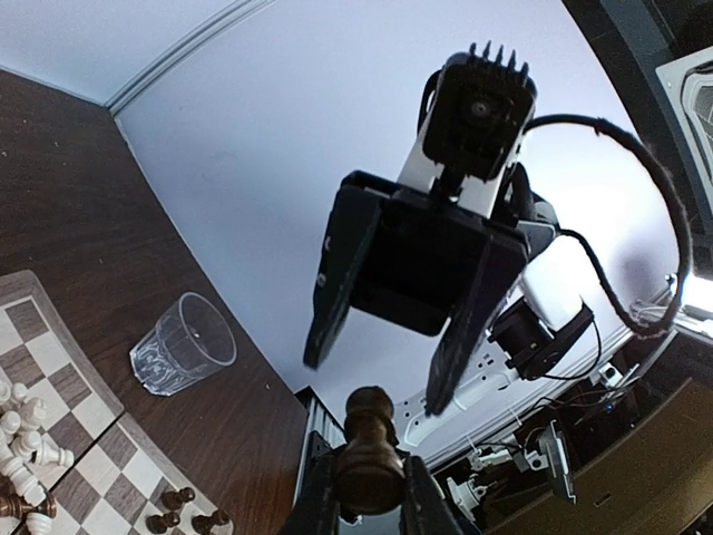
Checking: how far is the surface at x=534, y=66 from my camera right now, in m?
0.638 meters, roughly.
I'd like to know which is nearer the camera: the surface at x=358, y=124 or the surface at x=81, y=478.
The surface at x=81, y=478, I think.
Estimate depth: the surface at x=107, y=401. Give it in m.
Maybe 0.240 meters.
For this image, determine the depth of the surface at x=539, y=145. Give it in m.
The camera is 0.658 meters from the surface at x=539, y=145.
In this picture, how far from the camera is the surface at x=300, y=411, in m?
I'd estimate 0.643 meters.
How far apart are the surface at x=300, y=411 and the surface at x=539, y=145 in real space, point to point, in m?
The distance is about 0.684 meters.
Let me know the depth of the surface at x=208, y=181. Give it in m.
It's 0.644 meters away.
